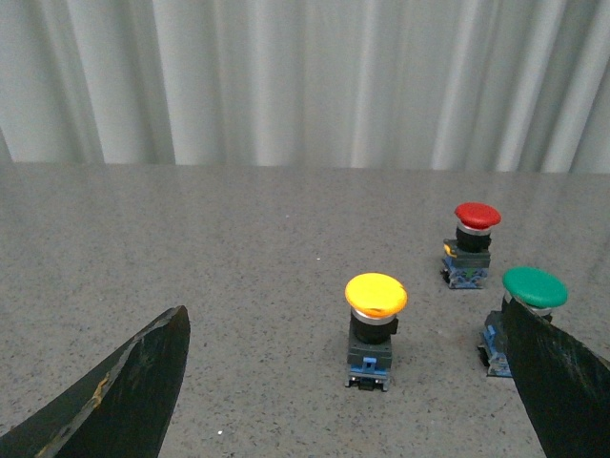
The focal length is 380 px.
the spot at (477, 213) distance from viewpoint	33 cm
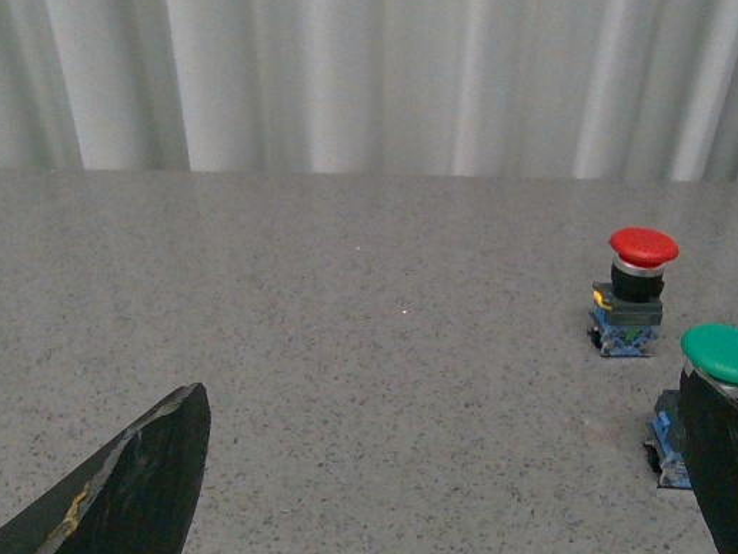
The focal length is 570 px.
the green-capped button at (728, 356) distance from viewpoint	24 cm
